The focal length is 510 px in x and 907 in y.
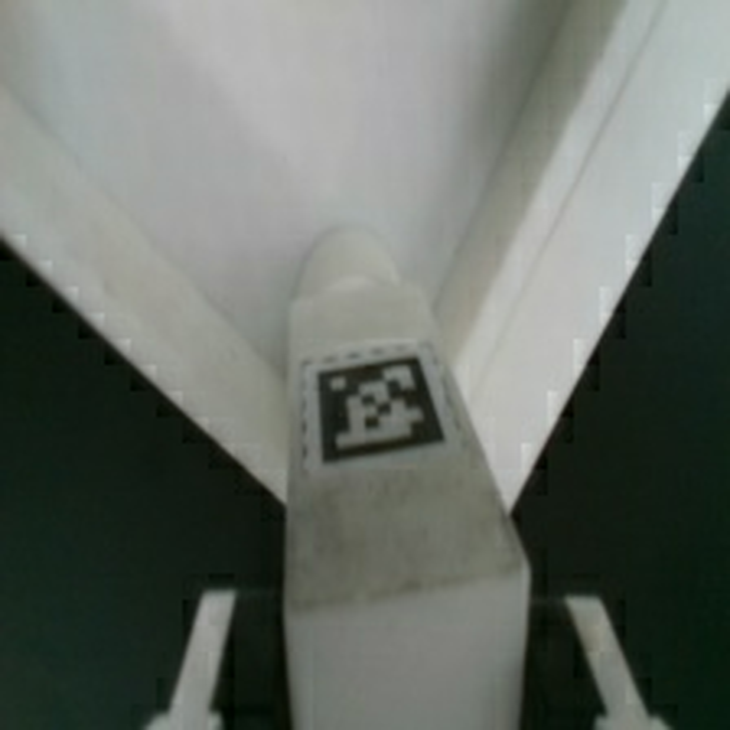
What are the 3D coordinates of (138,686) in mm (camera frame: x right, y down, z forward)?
(-80, 64, 179)

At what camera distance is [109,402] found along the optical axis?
15.4 cm

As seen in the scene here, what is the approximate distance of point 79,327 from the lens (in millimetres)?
148

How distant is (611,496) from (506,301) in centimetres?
7.7

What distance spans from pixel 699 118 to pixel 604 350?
5.3cm

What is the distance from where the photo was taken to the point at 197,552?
0.552ft

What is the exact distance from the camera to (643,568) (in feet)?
0.591

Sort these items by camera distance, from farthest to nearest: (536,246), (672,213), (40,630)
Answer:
(40,630)
(672,213)
(536,246)

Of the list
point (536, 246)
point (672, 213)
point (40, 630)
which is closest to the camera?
point (536, 246)

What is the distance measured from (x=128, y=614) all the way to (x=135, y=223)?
78mm

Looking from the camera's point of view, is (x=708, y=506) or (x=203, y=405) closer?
(x=203, y=405)

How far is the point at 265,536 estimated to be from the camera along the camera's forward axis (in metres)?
0.169

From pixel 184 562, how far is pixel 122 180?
2.83 inches

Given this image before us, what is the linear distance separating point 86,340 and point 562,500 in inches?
5.91

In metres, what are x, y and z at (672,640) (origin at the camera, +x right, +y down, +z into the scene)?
(0.111, 0.058, 0.188)

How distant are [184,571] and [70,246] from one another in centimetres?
7.7

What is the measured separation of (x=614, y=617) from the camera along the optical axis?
0.184m

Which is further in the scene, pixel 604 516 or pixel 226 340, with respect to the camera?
pixel 604 516

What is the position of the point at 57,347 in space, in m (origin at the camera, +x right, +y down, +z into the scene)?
(-0.090, -0.002, 0.149)

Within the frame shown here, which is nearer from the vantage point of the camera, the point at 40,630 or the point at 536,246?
the point at 536,246

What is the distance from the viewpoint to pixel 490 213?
13.5 centimetres

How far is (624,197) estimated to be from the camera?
0.118 metres

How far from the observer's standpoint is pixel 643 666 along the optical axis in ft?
0.626
